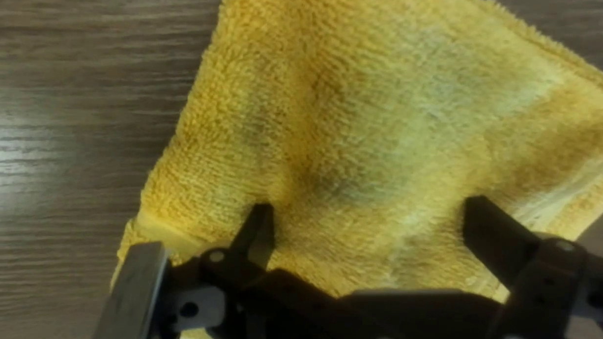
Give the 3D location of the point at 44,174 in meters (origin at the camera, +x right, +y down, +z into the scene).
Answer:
(-0.107, 0.002, 0.152)

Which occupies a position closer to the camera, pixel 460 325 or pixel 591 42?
pixel 460 325

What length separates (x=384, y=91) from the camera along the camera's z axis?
134 mm

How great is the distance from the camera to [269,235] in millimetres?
146

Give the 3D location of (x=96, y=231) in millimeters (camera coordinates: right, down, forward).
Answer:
(-92, 28, 162)

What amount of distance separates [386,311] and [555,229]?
113 millimetres

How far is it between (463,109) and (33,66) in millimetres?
164

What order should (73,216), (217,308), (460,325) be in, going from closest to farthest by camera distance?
(460,325), (217,308), (73,216)

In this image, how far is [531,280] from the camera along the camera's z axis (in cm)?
9.1

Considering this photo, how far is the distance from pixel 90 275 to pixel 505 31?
204 mm

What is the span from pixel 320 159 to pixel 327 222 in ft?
0.091

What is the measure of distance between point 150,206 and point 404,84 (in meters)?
0.114

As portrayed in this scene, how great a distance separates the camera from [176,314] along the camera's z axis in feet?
0.339

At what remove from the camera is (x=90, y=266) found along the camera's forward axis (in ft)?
0.553

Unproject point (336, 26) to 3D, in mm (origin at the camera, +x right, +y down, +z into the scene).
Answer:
(12, -50, 127)

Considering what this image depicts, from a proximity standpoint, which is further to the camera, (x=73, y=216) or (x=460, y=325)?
(x=73, y=216)

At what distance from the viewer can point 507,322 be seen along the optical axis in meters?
0.075

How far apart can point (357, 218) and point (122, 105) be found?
10.4 cm

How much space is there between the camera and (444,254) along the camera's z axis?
0.157 m

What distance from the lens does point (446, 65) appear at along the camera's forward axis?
0.134 m

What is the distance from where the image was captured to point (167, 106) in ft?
0.471

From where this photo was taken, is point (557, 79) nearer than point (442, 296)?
No

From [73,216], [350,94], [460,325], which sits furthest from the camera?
[73,216]
